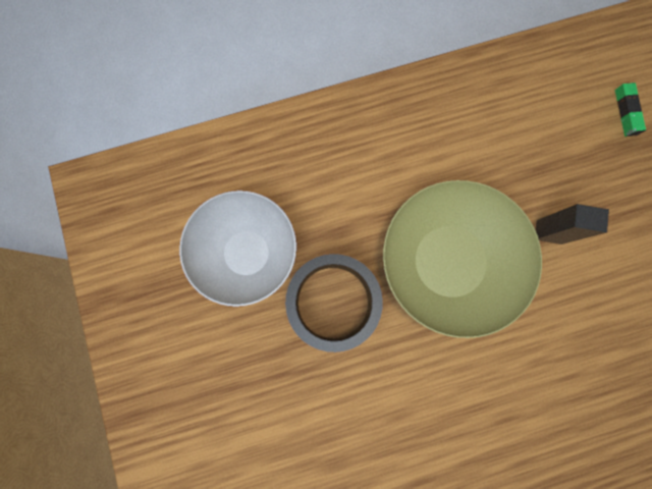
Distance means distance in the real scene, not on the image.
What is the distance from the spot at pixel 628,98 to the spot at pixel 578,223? 20.2 centimetres.
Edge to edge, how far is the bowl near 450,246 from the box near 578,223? 1.8 centimetres.
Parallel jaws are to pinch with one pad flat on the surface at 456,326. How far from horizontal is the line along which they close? 42 degrees.
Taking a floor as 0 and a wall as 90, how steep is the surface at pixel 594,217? 0 degrees.
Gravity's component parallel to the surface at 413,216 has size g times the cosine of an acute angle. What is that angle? 47 degrees.
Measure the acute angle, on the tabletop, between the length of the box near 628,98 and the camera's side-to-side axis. 84 degrees.
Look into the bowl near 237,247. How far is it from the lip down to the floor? 4.5 centimetres.
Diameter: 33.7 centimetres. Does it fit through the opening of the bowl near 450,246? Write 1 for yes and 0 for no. 0
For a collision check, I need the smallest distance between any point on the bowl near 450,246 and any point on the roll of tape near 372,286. 1.0 centimetres.
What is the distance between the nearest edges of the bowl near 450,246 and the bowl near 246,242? 8.9 centimetres.
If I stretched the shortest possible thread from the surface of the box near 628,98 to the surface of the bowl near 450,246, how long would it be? 17.7 centimetres.
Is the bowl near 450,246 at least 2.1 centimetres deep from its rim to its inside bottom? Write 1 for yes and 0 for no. 1
